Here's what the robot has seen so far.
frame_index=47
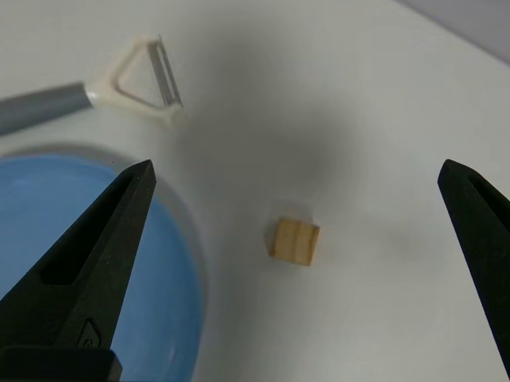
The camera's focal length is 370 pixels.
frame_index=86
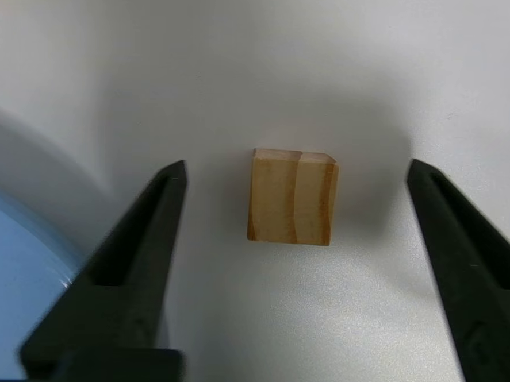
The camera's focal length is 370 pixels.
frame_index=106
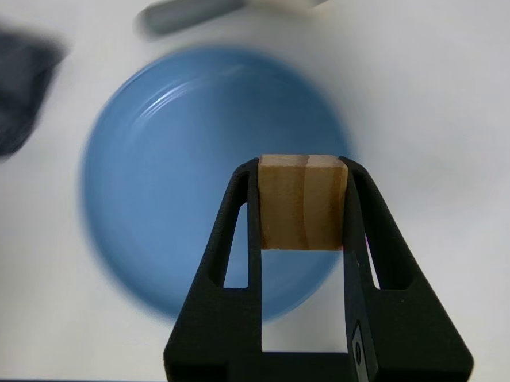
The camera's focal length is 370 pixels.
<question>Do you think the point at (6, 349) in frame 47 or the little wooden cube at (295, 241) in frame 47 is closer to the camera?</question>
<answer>point at (6, 349) in frame 47</answer>
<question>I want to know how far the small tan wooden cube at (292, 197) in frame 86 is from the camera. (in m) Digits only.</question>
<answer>0.107</answer>
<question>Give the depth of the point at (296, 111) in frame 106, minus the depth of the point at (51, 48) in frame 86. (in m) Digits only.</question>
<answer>0.147</answer>
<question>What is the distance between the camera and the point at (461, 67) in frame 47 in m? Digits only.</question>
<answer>0.280</answer>
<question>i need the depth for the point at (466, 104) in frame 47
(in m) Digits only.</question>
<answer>0.274</answer>
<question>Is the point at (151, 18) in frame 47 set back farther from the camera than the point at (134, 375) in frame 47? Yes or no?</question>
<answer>Yes.</answer>
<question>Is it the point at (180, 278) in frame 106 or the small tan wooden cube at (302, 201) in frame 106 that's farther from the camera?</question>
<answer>point at (180, 278) in frame 106</answer>
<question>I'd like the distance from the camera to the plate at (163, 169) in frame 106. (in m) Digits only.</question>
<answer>0.289</answer>
